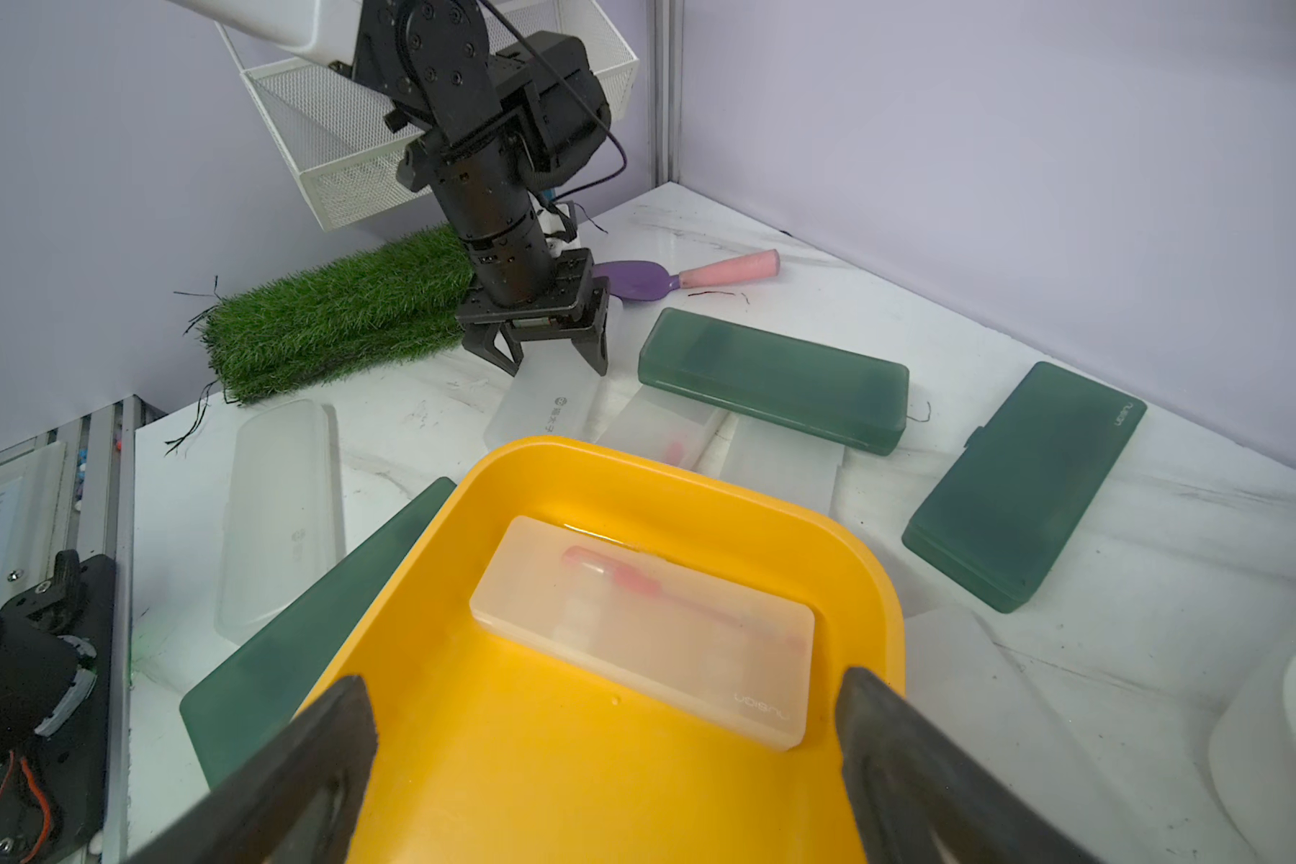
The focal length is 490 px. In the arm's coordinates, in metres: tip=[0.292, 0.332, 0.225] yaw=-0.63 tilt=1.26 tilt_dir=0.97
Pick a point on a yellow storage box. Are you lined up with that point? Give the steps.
Yellow storage box: at (625, 465)
Spot straight below the gripper: (631, 846)
Offset right in the image ≈ 0.005 m
Offset up in the image ≈ 0.165 m
Image right, in the arm's axes = (cos(yaw), sin(yaw)) = (cos(-0.63), sin(-0.63)) = (0.808, -0.589)
Image up, in the arm's axes = (-sin(yaw), cos(yaw)) = (0.589, 0.808)
Move = offset right × image right + offset up × image up = 0.005 × (0.808, -0.589) + 0.165 × (0.589, 0.808) = (0.101, 0.130) m
Target = tip + move = (0.292, 0.332) + (0.101, 0.130) = (0.393, 0.462) m
Distance to move = √(0.101² + 0.130²) = 0.165 m
Lined up (within 0.02 m)? 0.165 ≥ 0.02, so no
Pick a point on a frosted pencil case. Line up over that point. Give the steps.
Frosted pencil case: at (643, 632)
Spot straight below the gripper: (631, 846)
Offset right in the image ≈ 0.011 m
Offset up in the image ≈ 0.086 m
Image right, in the arm's axes = (cos(yaw), sin(yaw)) = (cos(-0.63), sin(-0.63)) = (0.808, -0.589)
Image up, in the arm's axes = (-sin(yaw), cos(yaw)) = (0.589, 0.808)
Move = offset right × image right + offset up × image up = 0.011 × (0.808, -0.589) + 0.086 × (0.589, 0.808) = (0.060, 0.063) m
Target = tip + move = (0.292, 0.332) + (0.060, 0.063) = (0.352, 0.395) m
Distance to move = √(0.060² + 0.063²) = 0.087 m
Lined up to begin with (within 0.02 m)? 0.087 ≥ 0.02, so no
